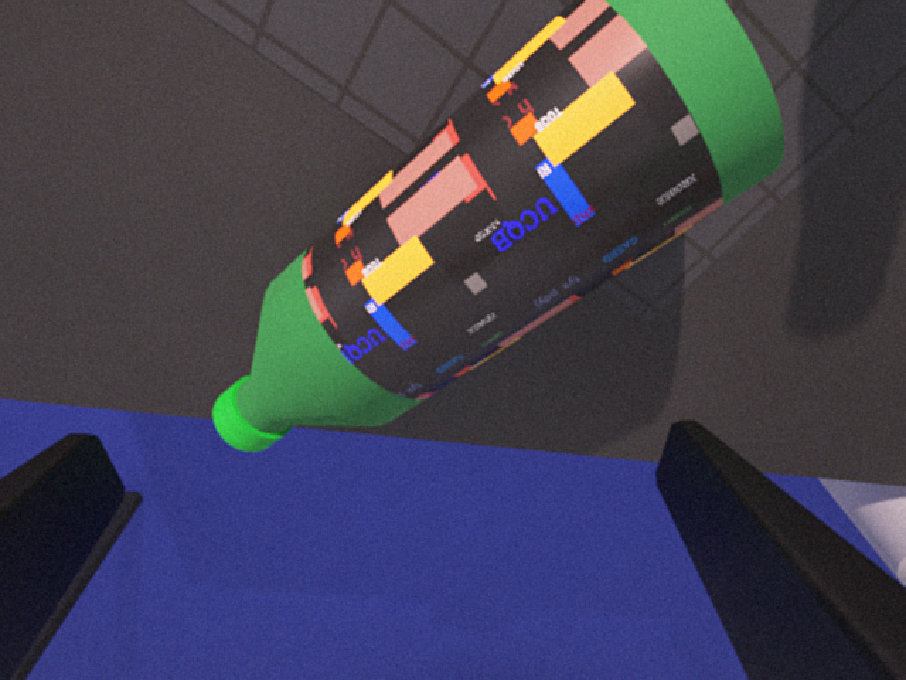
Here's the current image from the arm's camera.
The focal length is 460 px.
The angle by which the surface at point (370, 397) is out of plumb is 77 deg.
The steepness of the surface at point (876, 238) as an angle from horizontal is 0 deg.
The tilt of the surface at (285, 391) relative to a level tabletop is 33 deg.
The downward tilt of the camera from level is 55 deg.
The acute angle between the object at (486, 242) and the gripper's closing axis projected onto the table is 41 deg.
